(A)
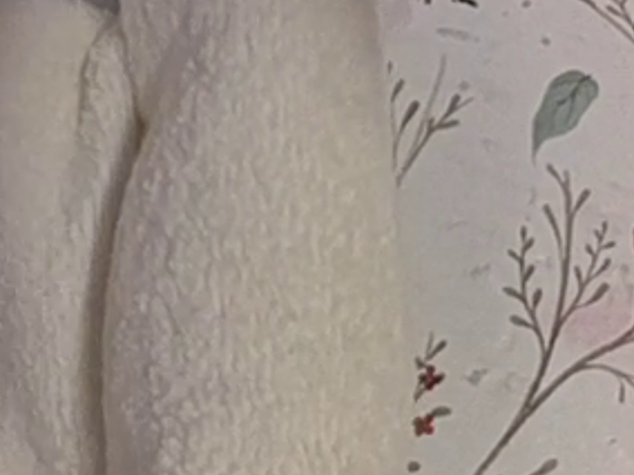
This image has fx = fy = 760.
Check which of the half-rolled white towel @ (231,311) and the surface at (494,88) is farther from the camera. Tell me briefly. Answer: I think the surface at (494,88).
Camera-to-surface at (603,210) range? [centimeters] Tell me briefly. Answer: 14.8cm.
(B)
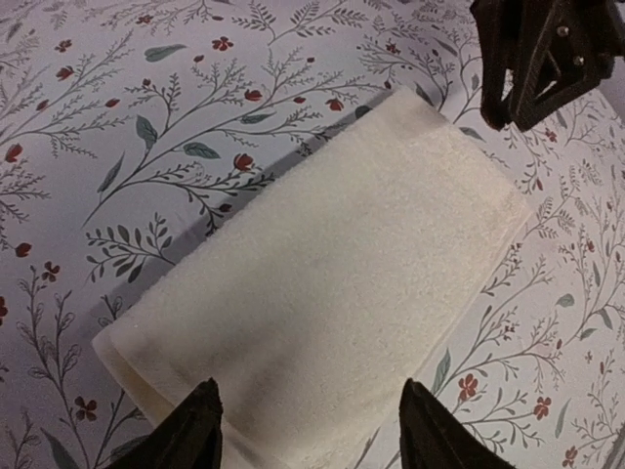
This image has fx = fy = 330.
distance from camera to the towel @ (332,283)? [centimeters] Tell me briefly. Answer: The camera is 15.9cm from the towel @ (332,283).
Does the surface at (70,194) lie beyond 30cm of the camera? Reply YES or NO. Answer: NO.
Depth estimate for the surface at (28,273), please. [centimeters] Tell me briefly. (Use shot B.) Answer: About 14.0cm from the camera.
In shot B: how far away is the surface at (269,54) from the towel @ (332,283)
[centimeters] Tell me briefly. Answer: About 17.4cm apart.
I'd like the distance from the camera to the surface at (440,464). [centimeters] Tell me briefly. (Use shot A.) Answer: Close to 12.6cm.
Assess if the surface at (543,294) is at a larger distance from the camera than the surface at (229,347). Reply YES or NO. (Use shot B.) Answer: YES.
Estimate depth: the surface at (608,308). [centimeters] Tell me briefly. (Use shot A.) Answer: Around 13.9cm.
